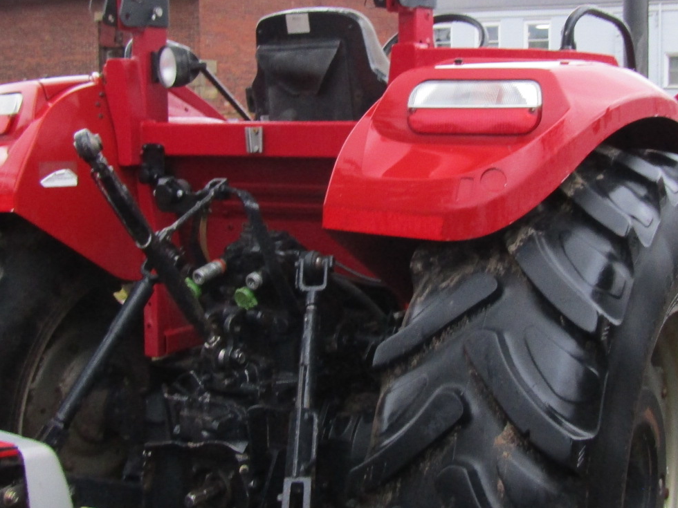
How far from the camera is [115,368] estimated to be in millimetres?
2705

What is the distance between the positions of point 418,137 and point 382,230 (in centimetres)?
20

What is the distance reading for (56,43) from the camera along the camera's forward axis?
2178 centimetres

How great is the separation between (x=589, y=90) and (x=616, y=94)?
0.11 m

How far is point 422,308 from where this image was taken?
5.55ft

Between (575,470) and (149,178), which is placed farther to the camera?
(149,178)

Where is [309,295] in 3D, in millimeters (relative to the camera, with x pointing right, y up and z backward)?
(-59, -85, -2041)

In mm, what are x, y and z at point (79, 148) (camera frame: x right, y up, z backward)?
(-519, 215, -1993)

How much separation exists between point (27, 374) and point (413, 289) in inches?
41.6

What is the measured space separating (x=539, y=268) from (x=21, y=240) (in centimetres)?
143

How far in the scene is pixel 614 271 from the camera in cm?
169

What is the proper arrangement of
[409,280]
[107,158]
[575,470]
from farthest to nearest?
[107,158] > [409,280] > [575,470]

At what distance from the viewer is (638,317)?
171 cm

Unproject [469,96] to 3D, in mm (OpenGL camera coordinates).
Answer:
(240, 290, -1756)

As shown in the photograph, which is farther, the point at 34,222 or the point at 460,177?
the point at 34,222

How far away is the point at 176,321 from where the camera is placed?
2607mm

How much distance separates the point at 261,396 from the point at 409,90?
0.83 meters

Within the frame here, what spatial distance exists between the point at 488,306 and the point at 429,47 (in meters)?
0.74

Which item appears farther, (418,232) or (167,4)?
(167,4)

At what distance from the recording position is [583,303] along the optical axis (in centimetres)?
161

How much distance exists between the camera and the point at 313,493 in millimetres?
2172

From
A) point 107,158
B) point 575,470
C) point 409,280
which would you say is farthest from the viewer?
point 107,158

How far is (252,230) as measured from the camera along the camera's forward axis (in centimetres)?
221
